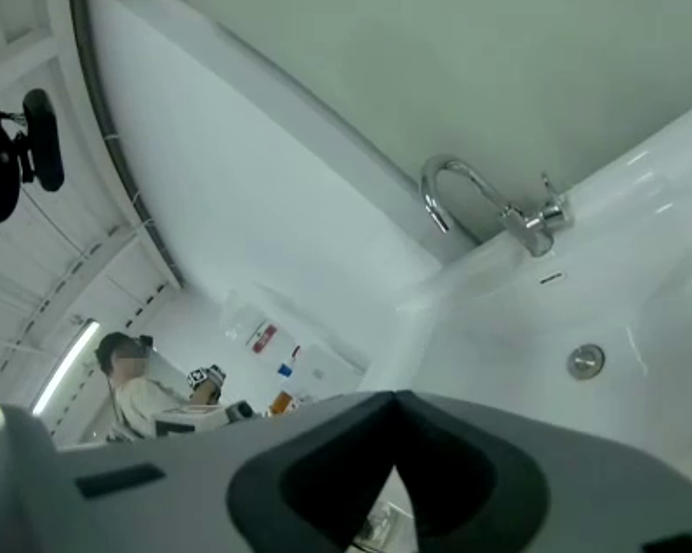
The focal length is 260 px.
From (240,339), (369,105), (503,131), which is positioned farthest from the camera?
(240,339)

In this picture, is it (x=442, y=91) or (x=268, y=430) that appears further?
(x=442, y=91)

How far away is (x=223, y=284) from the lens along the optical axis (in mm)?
2430

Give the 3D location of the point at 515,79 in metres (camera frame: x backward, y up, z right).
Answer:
(-0.349, 0.371, 0.304)

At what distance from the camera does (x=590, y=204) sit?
1.022 feet

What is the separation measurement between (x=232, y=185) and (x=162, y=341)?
406.5 cm

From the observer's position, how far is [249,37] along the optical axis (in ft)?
1.956

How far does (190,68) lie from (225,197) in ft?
1.753

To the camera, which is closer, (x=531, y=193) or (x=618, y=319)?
(x=618, y=319)

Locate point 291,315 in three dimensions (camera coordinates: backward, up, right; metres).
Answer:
(-1.748, -0.259, -0.364)

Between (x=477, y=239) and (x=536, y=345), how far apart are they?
0.350 m

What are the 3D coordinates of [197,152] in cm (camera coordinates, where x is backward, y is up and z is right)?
(-92.9, 47.5, -59.9)

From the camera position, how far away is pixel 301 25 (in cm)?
49.8

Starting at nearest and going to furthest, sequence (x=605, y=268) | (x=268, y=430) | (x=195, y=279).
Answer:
(x=268, y=430), (x=605, y=268), (x=195, y=279)

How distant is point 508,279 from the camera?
0.437 meters

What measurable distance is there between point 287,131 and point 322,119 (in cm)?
10.7

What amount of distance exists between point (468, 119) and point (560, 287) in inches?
15.37

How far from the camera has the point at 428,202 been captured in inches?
12.07

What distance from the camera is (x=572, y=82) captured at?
0.944 ft

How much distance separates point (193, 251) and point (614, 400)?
265.1 centimetres

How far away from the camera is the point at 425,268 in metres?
0.681

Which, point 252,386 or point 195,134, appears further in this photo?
point 252,386

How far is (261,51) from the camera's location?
61.5 cm
